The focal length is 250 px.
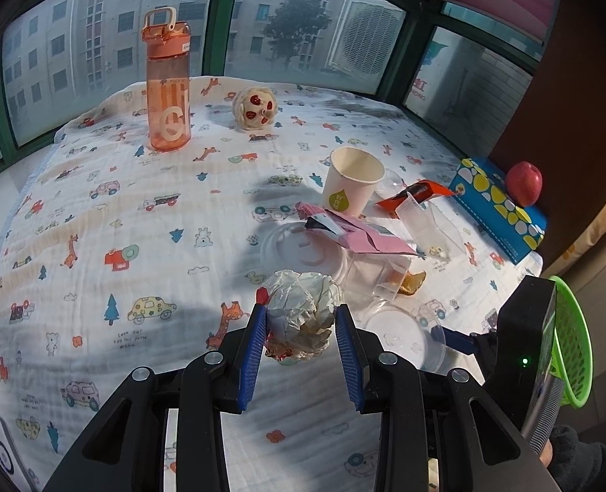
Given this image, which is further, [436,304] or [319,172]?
[319,172]

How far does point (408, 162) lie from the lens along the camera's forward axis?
48.4 cm

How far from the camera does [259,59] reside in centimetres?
50.4

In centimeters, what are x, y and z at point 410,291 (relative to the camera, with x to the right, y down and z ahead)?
(11.6, 4.9, 24.5)

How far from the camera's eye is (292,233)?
10.31 inches

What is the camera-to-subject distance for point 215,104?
48.2 cm

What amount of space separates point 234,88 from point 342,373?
2.000 feet

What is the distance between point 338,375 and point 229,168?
0.992ft

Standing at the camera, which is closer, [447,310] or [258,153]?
[447,310]

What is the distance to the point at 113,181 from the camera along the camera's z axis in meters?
0.277

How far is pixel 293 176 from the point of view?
35.6cm

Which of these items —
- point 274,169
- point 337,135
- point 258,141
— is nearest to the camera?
point 274,169

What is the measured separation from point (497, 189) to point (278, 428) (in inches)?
19.26

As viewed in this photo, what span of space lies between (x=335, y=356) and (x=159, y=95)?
40.5 centimetres

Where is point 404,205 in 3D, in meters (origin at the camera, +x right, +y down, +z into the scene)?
(0.121, -0.049, 0.276)

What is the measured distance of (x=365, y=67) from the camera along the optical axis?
65.9 cm

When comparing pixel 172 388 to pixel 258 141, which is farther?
pixel 258 141

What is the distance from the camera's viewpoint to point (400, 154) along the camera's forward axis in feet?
1.637

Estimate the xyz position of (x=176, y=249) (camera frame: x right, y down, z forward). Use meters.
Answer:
(-0.134, 0.004, 0.239)

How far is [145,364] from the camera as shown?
0.160 m

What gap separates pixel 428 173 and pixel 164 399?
0.569 metres

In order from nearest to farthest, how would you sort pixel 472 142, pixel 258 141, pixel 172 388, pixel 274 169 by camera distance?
1. pixel 172 388
2. pixel 274 169
3. pixel 258 141
4. pixel 472 142

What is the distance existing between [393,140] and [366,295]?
453mm
